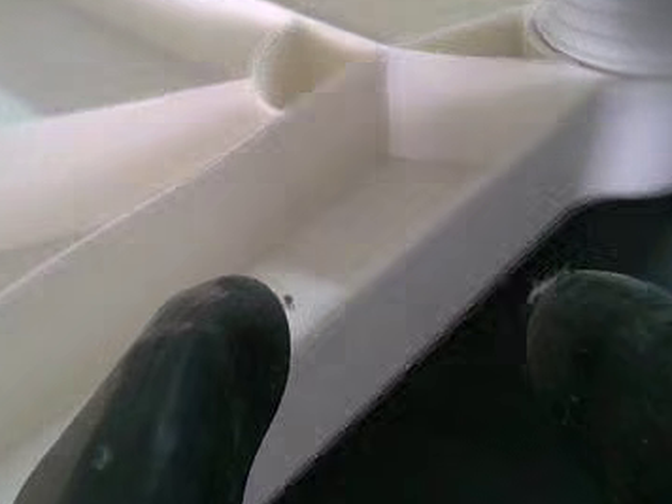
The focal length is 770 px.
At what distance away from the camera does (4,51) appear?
0.265 meters

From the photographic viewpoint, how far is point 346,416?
15.5 cm

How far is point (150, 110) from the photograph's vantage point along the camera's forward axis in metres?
0.186

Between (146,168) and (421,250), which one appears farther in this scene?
(146,168)

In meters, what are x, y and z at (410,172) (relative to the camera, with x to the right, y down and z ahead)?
(0.020, -0.020, 0.201)

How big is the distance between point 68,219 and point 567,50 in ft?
0.415

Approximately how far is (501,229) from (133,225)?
80 mm

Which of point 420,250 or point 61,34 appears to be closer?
point 420,250

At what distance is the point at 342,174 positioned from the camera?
0.640 ft

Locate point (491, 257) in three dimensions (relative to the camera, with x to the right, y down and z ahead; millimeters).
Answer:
(35, 2, 173)

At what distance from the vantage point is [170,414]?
2.65 inches

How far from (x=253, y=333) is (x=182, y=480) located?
0.029 m

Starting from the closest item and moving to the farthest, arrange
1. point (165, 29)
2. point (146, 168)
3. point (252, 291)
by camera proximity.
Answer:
point (252, 291), point (146, 168), point (165, 29)

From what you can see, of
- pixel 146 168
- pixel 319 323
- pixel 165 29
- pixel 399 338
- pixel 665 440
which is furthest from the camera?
pixel 165 29

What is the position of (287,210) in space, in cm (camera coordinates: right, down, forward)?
(-1.1, -1.0, 18.6)

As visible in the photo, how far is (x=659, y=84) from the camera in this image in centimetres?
17.7

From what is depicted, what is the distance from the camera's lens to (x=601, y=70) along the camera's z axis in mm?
179

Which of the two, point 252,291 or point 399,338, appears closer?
point 252,291

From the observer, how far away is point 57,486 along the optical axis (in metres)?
0.062

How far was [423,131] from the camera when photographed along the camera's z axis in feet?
0.644

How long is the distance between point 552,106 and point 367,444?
0.090 meters

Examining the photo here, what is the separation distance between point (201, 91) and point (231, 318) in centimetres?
11.1

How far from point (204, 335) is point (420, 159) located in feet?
0.430
